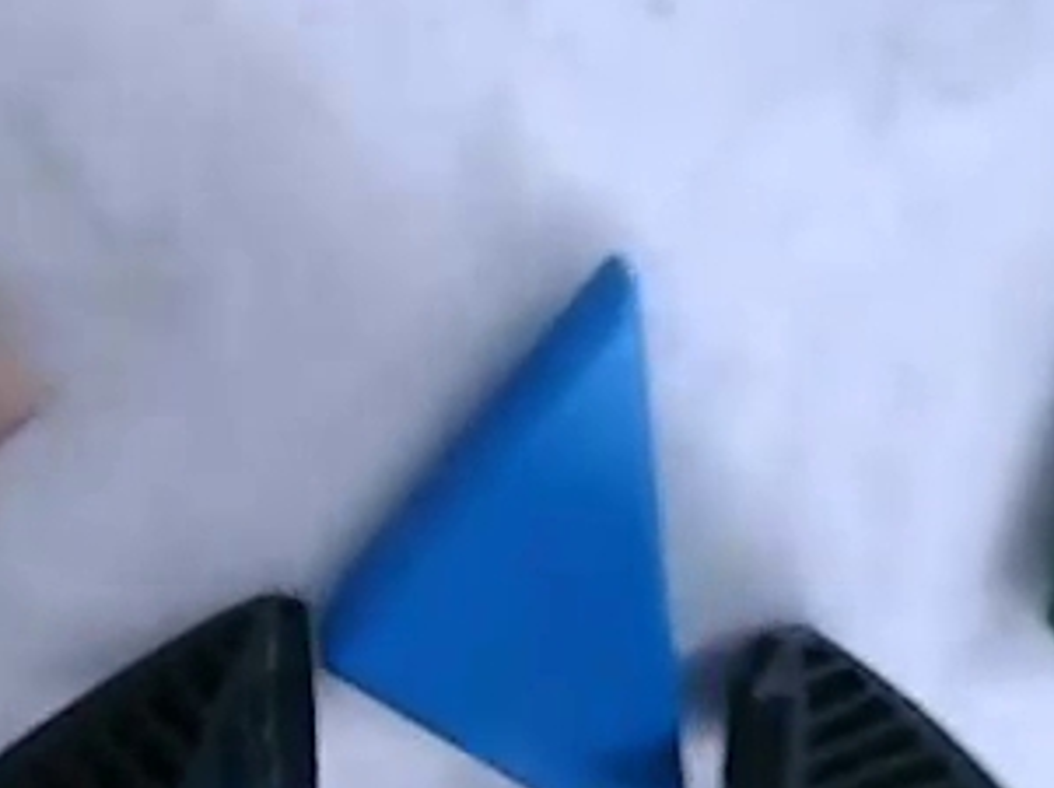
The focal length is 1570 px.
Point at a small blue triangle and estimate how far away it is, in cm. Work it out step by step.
Position in the image: (498, 611)
Endpoints: (335, 600), (659, 566)
Apparent size = √((659 - 335)² + (600 - 566)²) = 326 px
Physical size ≈ 2.4 cm
Distance = focal length × physical size / apparent size = 1570 × 2.4 / 326 = 11.6 cm
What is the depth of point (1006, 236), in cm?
10.6
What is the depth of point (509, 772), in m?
0.12
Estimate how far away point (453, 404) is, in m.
0.11
